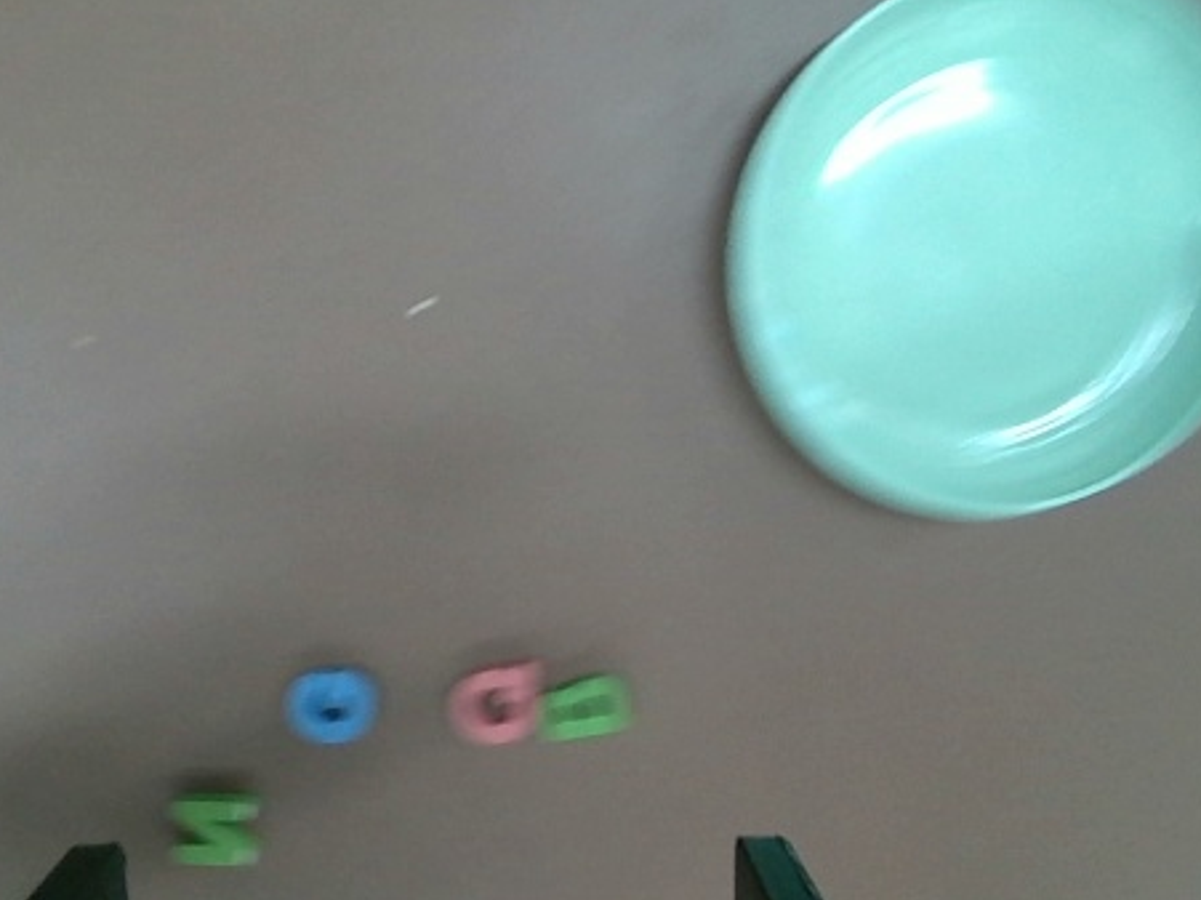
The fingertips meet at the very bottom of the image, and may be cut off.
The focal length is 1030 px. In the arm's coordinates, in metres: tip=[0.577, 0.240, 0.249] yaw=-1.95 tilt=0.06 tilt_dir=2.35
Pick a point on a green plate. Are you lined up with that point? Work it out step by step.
Green plate: at (1015, 219)
Going straight down, the gripper lands at: (481, 522)
Offset right in the image ≈ 0.206 m
Offset up in the image ≈ 0.117 m
Image right, in the arm's axes = (cos(yaw), sin(yaw)) = (cos(-1.95), sin(-1.95)) = (-0.370, -0.929)
Image up, in the arm's axes = (-sin(yaw), cos(yaw)) = (0.929, -0.370)
Move = offset right × image right + offset up × image up = 0.206 × (-0.370, -0.929) + 0.117 × (0.929, -0.370) = (0.032, -0.235) m
New position = tip + move = (0.577, 0.240) + (0.032, -0.235) = (0.609, 0.005) m
Length of the move = √(0.032² + (-0.235)²) = 0.237 m
Lined up (within 0.02 m)? 0.237 ≥ 0.02, so no
